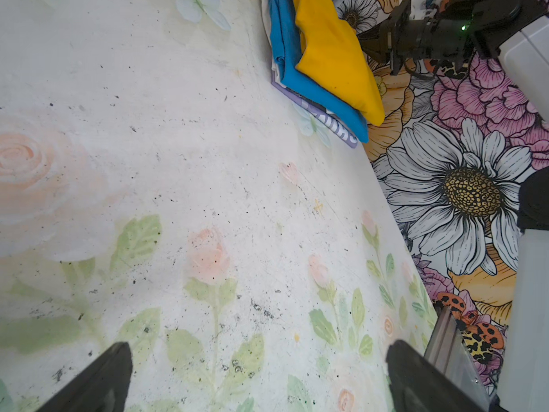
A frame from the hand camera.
distance gripper fingertips→the yellow cloth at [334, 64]?
Answer:
0.406 m
